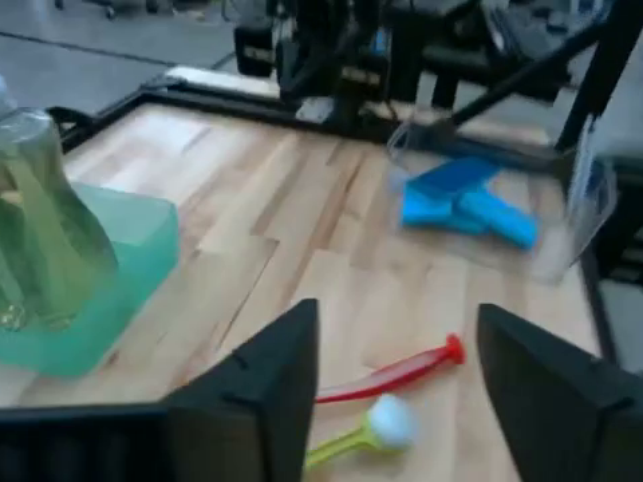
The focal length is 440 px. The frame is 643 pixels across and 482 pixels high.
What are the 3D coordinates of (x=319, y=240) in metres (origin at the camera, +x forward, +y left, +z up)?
(0.531, 0.001, 0.001)

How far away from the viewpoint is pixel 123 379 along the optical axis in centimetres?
38.4

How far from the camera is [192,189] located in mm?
594

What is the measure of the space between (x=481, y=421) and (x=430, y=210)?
0.867 ft

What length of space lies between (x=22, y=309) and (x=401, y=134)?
1.822 ft

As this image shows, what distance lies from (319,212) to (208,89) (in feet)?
1.262

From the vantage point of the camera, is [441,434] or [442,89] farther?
[442,89]

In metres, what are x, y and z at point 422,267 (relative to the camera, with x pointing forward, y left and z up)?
(0.506, -0.120, -0.031)

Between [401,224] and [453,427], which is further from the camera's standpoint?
[401,224]

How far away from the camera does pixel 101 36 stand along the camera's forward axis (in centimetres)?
334.4

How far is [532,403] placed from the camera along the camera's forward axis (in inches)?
2.90

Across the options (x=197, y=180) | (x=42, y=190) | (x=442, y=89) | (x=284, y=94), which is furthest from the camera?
(x=442, y=89)

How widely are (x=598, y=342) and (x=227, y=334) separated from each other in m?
0.384

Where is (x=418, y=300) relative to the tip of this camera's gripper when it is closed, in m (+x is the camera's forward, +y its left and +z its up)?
(0.357, -0.085, -0.045)

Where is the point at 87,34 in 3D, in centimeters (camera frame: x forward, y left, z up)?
(336.7, 171.2, 152.6)

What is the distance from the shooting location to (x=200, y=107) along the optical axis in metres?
0.761

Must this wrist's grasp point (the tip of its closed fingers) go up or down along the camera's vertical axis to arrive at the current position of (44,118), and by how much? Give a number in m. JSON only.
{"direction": "up", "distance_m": 0.108}

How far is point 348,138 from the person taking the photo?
2.386 feet

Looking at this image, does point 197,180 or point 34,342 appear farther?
point 197,180

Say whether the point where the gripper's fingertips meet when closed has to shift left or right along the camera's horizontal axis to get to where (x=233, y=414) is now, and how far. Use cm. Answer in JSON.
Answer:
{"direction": "left", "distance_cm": 3.2}

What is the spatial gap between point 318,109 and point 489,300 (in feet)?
1.497

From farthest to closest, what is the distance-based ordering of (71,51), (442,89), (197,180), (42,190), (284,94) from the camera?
(71,51) → (442,89) → (197,180) → (284,94) → (42,190)

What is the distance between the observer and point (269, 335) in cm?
8.4

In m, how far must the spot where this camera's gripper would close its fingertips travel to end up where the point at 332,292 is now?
0.362

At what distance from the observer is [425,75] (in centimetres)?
97.3

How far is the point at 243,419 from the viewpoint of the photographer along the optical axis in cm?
5.6
